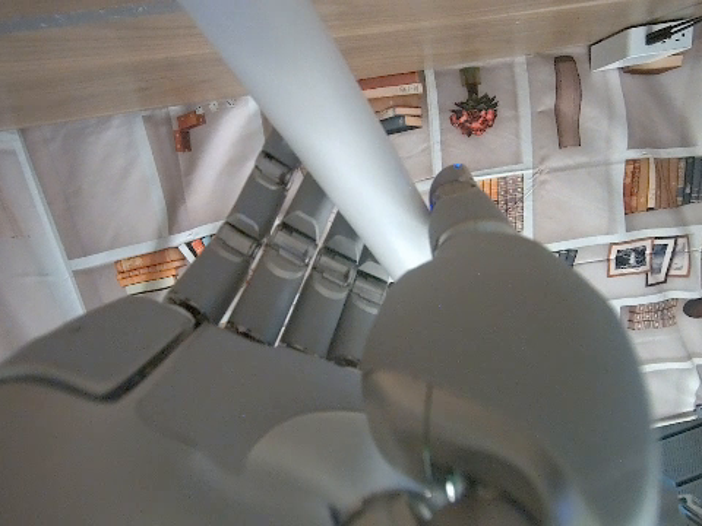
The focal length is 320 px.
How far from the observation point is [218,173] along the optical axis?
0.543 metres

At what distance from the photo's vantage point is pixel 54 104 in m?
0.397

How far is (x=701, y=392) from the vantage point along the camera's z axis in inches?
34.51

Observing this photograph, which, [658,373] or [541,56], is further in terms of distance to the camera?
[658,373]

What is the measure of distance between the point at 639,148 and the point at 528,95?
27.5 cm

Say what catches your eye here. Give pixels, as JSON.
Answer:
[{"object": "pipe", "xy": [316, 132]}]

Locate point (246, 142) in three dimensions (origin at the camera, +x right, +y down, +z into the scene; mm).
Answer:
(-181, -190, 548)

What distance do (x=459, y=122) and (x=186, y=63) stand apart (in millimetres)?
473

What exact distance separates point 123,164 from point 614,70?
0.930m

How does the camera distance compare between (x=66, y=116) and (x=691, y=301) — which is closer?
(x=66, y=116)

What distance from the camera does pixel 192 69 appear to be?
0.391 metres

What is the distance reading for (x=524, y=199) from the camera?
2.258ft

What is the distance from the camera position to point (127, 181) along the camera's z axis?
0.514m

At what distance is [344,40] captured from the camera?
41.4 cm

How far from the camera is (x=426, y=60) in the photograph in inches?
22.13

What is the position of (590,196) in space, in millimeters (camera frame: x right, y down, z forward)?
(483, -124, 719)

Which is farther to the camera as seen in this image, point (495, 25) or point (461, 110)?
point (461, 110)

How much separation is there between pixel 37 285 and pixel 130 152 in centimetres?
26.8
